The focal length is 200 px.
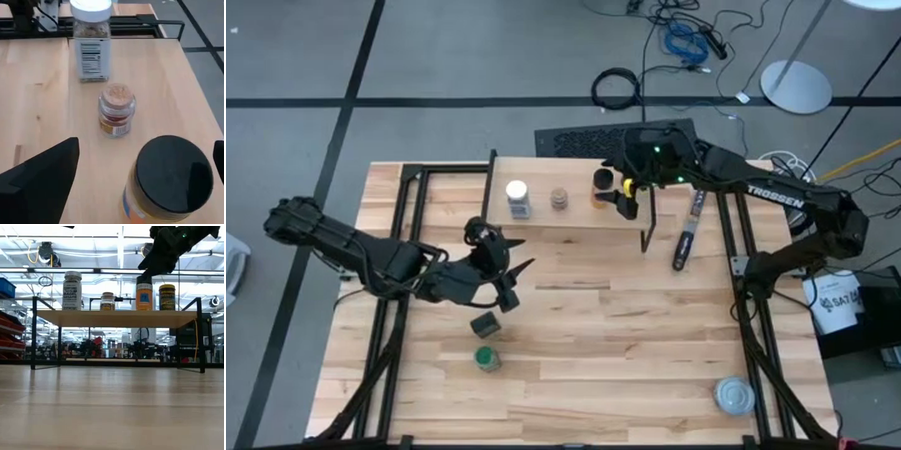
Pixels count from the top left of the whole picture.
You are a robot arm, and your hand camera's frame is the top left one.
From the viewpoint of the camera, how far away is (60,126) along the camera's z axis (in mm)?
423

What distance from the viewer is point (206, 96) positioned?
1504 millimetres

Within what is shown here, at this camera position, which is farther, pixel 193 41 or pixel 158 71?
pixel 193 41

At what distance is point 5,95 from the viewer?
46.6cm

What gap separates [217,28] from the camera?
2.063 m

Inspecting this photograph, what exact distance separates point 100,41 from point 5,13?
0.559m

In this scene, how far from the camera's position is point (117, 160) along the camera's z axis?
9.04 inches

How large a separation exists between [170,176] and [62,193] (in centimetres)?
5.6

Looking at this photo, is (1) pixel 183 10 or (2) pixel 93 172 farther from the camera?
(1) pixel 183 10

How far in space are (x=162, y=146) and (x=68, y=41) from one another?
53.8 centimetres

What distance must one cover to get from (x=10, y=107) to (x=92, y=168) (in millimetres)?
304

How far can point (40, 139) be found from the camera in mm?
405

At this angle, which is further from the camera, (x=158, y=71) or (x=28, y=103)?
(x=28, y=103)

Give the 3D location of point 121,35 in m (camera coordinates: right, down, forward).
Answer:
(0.029, -0.232, 0.611)

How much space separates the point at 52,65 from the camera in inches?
20.69

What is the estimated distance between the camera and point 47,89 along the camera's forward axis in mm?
479

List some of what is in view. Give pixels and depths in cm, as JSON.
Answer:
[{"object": "black lid", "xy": [168, 180], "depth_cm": 10.6}]

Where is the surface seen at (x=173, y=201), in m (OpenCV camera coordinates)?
(0.031, 0.046, 0.100)
